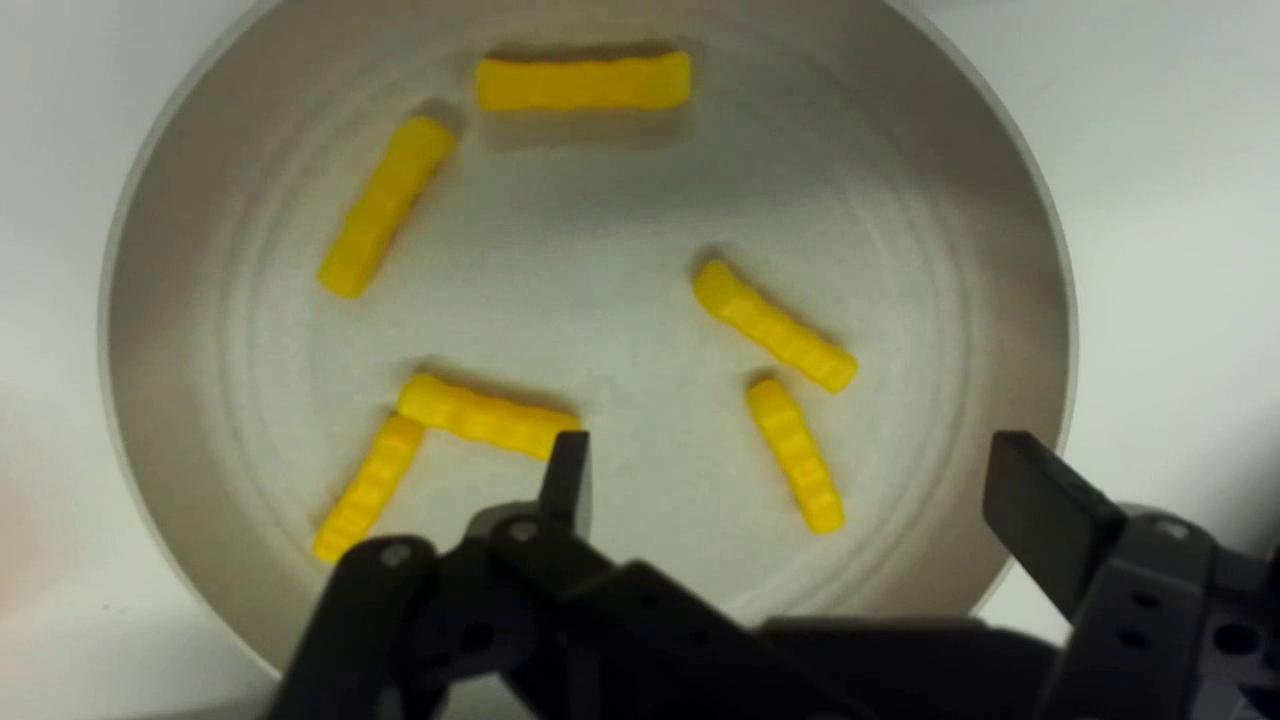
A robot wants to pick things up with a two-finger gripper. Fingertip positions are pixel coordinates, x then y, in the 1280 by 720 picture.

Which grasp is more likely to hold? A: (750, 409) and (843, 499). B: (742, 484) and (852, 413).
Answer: B

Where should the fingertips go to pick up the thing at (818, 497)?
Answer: [[743, 474], [849, 429]]

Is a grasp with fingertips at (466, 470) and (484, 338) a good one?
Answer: Yes

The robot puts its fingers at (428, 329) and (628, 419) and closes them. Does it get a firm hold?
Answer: No

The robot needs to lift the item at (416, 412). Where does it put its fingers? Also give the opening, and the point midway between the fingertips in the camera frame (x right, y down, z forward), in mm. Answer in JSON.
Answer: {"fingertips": [[470, 458], [492, 357]], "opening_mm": 34, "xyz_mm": [-48, 14, 218]}

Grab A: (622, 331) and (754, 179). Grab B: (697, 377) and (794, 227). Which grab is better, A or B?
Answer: B

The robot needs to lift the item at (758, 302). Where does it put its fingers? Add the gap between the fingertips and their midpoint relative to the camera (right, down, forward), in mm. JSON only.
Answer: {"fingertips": [[735, 370], [809, 277]], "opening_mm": 34, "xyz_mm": [36, -11, 208]}

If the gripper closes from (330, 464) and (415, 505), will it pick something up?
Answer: Yes

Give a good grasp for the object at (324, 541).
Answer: [[318, 461], [421, 514]]

